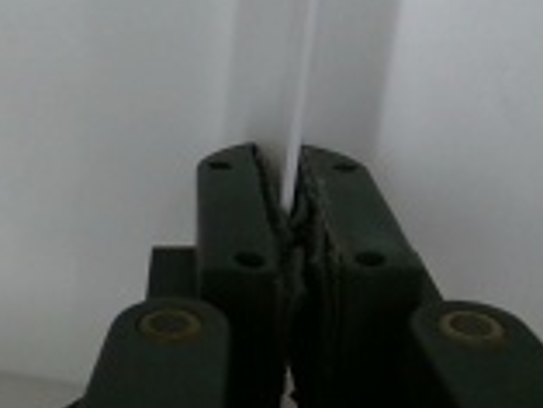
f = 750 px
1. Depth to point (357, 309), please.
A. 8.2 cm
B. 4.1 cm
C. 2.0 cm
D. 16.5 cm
A.
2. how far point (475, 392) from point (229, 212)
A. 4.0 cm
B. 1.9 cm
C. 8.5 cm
A.
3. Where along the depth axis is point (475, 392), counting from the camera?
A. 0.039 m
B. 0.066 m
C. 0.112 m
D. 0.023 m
B.
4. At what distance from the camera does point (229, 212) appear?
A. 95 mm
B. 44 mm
A.
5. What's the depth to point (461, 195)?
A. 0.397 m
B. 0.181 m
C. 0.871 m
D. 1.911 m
B.
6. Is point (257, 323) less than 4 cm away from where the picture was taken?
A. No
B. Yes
A.
